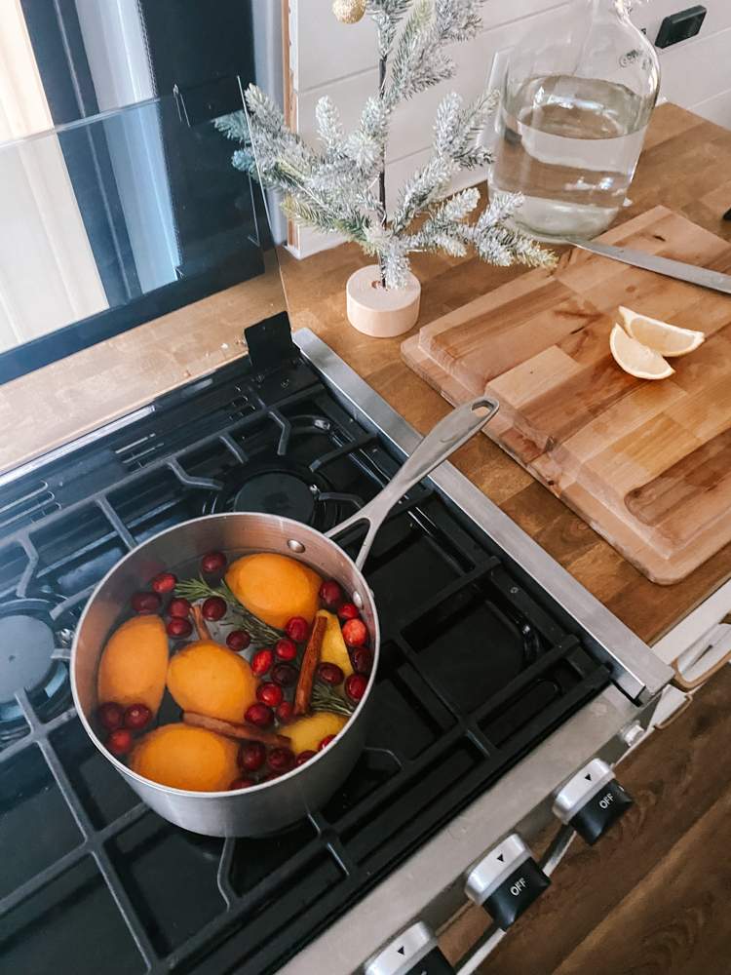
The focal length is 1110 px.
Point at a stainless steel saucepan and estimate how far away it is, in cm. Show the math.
Location: (239, 541)
Opposite edges: (149, 802), (473, 401)
Size in the image = √((473 - 149)² + (802 - 401)²) = 516 px
Actual size ≈ 31.1 cm
Depth = focal length · actual size / size in the image = 1110 · 31.1 / 516 = 66.9 cm
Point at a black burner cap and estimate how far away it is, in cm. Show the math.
Location: (277, 495)
Opposite edges: (238, 491), (315, 500)
Size in the image = √((315 - 238)² + (500 - 491)²) = 78 px
Actual size ≈ 5.6 cm
Depth = focal length · actual size / size in the image = 1110 · 5.6 / 78 = 79.7 cm
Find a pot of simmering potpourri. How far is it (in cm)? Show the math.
Location: (254, 733)
Opposite edges: (137, 792), (480, 398)
Size in the image = √((480 - 137)² + (792 - 398)²) = 522 px
Actual size ≈ 31.1 cm
Depth = focal length · actual size / size in the image = 1110 · 31.1 / 522 = 66.1 cm
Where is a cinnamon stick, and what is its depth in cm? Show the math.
Location: (236, 729)
Opposite edges: (183, 717), (290, 743)
Size in the image = √((290 - 183)² + (743 - 717)²) = 110 px
Actual size ≈ 6.4 cm
Depth = focal length · actual size / size in the image = 1110 · 6.4 / 110 = 64.6 cm
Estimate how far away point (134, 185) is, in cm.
78.3
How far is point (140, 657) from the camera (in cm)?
67.0
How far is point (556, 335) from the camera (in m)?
0.898
